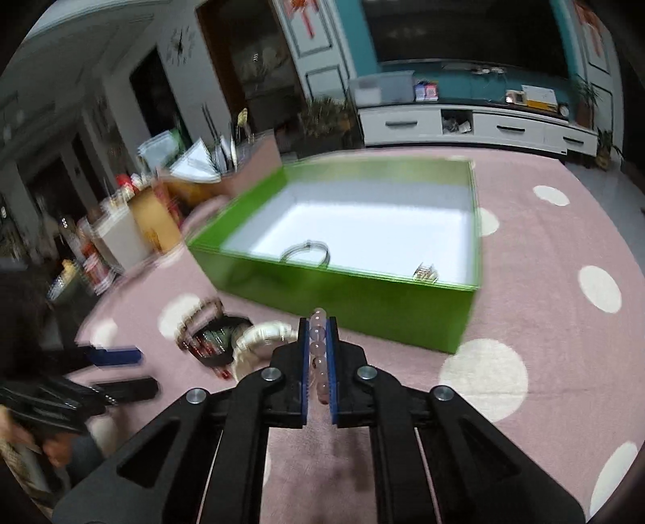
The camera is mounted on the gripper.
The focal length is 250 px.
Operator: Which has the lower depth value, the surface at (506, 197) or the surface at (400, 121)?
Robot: The surface at (506, 197)
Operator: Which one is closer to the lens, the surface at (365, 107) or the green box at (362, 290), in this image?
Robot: The green box at (362, 290)
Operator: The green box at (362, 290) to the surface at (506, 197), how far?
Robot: 302 mm
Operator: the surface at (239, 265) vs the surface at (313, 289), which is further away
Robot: The surface at (239, 265)
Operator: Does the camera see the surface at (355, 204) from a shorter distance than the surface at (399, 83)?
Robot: Yep
